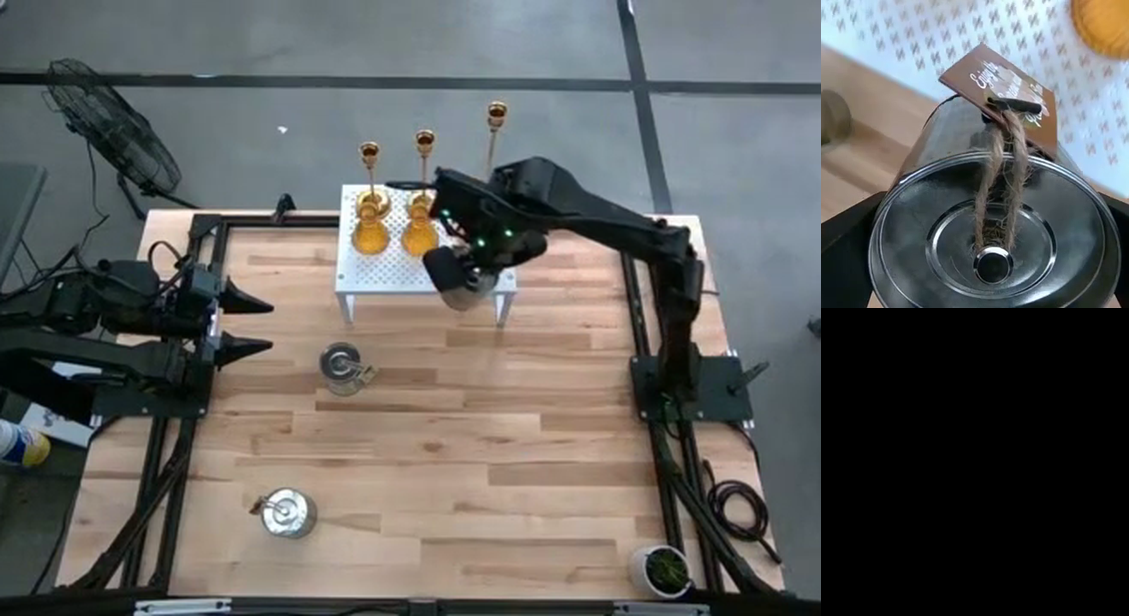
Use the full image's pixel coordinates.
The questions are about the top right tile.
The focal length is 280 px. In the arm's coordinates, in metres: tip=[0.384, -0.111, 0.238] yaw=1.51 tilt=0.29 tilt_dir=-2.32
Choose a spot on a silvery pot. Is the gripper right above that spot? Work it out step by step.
Silvery pot: pixel (994, 235)
Where the gripper would land: (992, 203)
Gap right in the image ≈ 0.004 m
Gap up in the image ≈ -0.001 m
Image right, in the arm's axes = (cos(yaw), sin(yaw)) = (cos(1.51), sin(1.51)) = (0.061, 0.998)
Image up, in the arm's axes = (-sin(yaw), cos(yaw)) = (-0.998, 0.061)
Move = gap right × image right + gap up × image up = 0.004 × (0.061, 0.998) + (-0.001) × (-0.998, 0.061) = (0.001, 0.004) m
New position = tip + move = (0.384, -0.111) + (0.001, 0.004) = (0.385, -0.107) m
Distance to move = √(0.001² + 0.004²) = 0.004 m
Lined up (within 0.02 m)? 0.004 < 0.02, so yes
